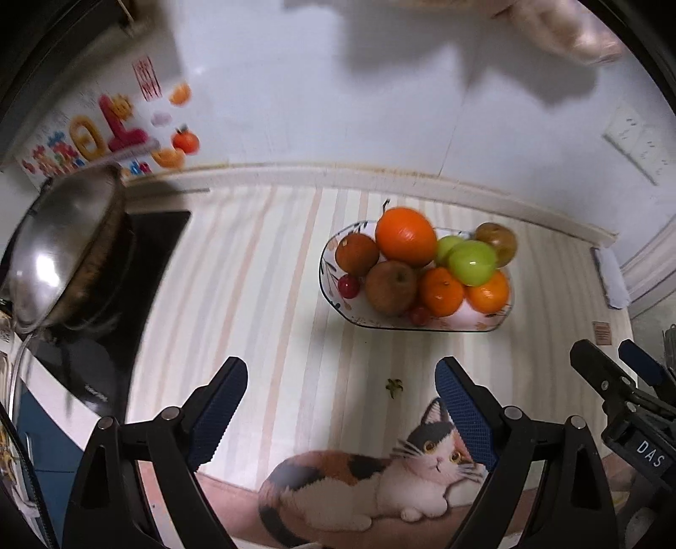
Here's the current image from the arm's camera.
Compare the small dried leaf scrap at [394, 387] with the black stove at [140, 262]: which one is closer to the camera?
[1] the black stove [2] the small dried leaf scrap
[2]
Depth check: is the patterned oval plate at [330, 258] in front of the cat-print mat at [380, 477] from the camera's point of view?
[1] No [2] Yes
[1]
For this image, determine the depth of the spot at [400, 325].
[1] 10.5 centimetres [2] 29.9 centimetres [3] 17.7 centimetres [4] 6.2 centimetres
[2]
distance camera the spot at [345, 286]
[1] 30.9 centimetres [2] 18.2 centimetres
[1]
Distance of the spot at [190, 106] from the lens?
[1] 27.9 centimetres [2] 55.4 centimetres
[1]
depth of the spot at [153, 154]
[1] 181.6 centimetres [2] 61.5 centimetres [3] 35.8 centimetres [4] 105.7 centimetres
[3]
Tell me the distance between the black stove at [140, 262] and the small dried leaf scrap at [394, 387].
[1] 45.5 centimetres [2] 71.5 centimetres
[1]
